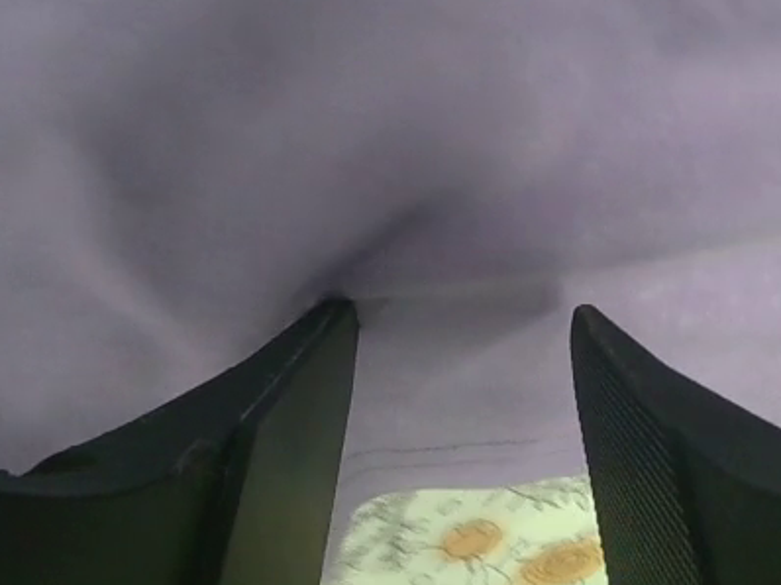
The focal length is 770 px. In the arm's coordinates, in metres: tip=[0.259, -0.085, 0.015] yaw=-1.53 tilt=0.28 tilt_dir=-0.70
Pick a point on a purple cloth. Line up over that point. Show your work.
Purple cloth: at (711, 46)
Spot straight below the gripper: (451, 299)
Error right in the picture: about 0.044 m
Error up in the picture: about 0.050 m
Picture right, in the arm's axes = (cos(yaw), sin(yaw)) = (cos(-1.53), sin(-1.53)) = (0.041, -0.999)
Picture up, in the arm's axes = (-sin(yaw), cos(yaw)) = (0.999, 0.041)
Move = error right * picture right + error up * picture up = 0.044 * (0.041, -0.999) + 0.050 * (0.999, 0.041) = (0.052, -0.042) m
Target = tip + move = (0.259, -0.085) + (0.052, -0.042) = (0.311, -0.127) m
Distance to move = sqrt(0.052^2 + (-0.042)^2) = 0.067 m
Lined up before the move (within 0.02 m)? 0.067 >= 0.02, so no
